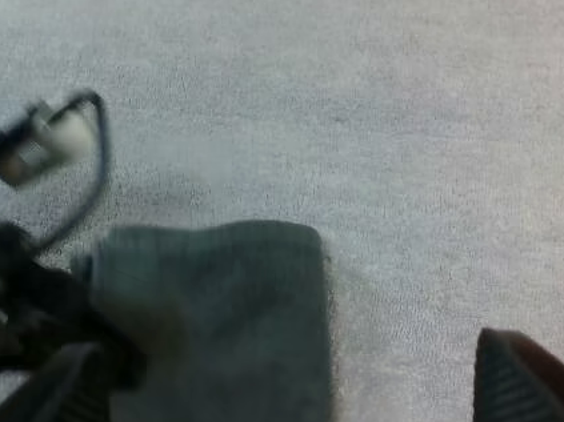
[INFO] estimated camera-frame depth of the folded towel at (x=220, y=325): 48.0 cm
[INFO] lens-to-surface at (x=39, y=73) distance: 59.9 cm
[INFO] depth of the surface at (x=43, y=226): 52.8 cm
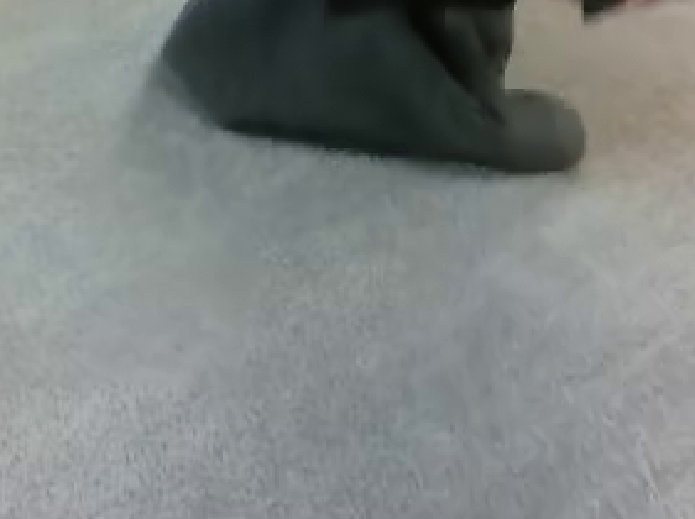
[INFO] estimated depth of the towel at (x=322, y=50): 59.6 cm
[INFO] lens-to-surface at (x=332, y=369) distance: 54.3 cm
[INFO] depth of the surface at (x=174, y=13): 68.1 cm
